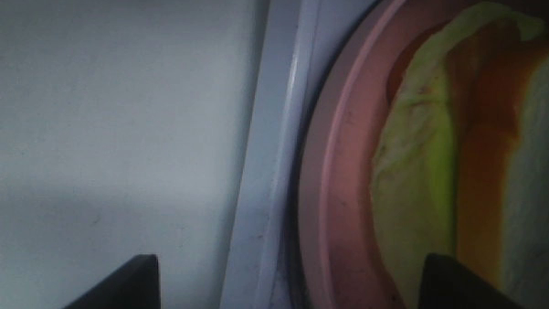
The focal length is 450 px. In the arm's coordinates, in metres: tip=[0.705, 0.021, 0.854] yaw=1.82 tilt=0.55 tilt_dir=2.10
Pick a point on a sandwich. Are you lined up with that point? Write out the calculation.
Sandwich: at (512, 168)
Spot straight below the gripper: (166, 191)
Offset right in the image ~ 0.115 m
Offset up in the image ~ 0.017 m
Image right, in the arm's axes = (cos(yaw), sin(yaw)) = (cos(1.82), sin(1.82)) = (-0.247, 0.969)
Image up, in the arm's axes = (-sin(yaw), cos(yaw)) = (-0.969, -0.247)
Move = offset right * image right + offset up * image up = 0.115 * (-0.247, 0.969) + 0.017 * (-0.969, -0.247) = (-0.045, 0.107) m
Target = tip + move = (0.705, 0.021) + (-0.045, 0.107) = (0.660, 0.128) m
Length of the move = sqrt((-0.045)**2 + 0.107**2) = 0.116 m
Lined up (within 0.02 m)? 0.116 >= 0.02, so no
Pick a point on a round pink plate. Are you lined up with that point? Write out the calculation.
Round pink plate: at (338, 222)
Spot straight below the gripper: (166, 191)
Offset right in the image ~ 0.054 m
Offset up in the image ~ -0.007 m
Image right, in the arm's axes = (cos(yaw), sin(yaw)) = (cos(1.82), sin(1.82)) = (-0.247, 0.969)
Image up, in the arm's axes = (-sin(yaw), cos(yaw)) = (-0.969, -0.247)
Move = offset right * image right + offset up * image up = 0.054 * (-0.247, 0.969) + (-0.007) * (-0.969, -0.247) = (-0.007, 0.054) m
Target = tip + move = (0.705, 0.021) + (-0.007, 0.054) = (0.698, 0.075) m
Length of the move = sqrt((-0.007)**2 + 0.054**2) = 0.054 m
Lined up (within 0.02 m)? 0.054 >= 0.02, so no
